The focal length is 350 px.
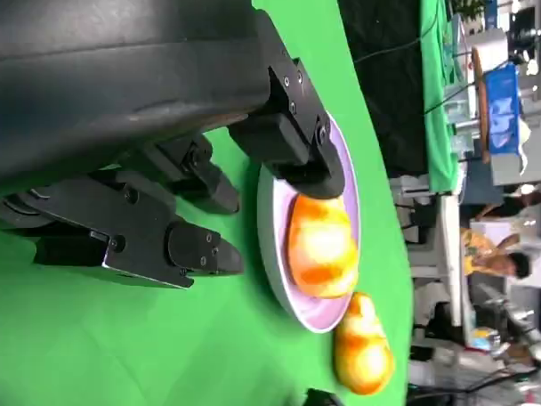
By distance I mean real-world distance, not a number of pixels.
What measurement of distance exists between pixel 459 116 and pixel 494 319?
7.569 feet

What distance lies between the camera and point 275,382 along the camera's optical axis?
263 millimetres

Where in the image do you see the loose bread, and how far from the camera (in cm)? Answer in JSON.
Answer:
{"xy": [363, 351], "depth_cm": 34.5}

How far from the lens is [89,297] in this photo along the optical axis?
0.146 meters

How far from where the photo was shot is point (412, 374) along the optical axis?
96.07 inches

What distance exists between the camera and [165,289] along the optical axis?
18.1cm

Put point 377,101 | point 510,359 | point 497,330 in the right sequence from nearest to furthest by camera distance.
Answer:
point 377,101, point 510,359, point 497,330

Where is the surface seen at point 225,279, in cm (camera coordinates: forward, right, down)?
(22.3, -2.8, 4.8)

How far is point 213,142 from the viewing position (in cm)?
22.3

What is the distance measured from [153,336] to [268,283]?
0.109 meters

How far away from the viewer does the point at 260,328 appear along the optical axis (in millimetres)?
251

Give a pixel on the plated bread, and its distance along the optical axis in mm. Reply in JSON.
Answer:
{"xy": [321, 244], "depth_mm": 271}

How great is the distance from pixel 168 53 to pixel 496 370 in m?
2.846

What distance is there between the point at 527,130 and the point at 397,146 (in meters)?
0.386

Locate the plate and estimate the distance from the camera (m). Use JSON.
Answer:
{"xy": [270, 254], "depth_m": 0.231}

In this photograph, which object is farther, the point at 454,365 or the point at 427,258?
the point at 454,365

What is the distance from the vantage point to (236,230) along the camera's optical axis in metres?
0.237

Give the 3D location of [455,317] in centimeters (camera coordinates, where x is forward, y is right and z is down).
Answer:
(133.5, 71.4, 44.4)

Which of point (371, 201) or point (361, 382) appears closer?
point (361, 382)

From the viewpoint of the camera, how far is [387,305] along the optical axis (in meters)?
0.564
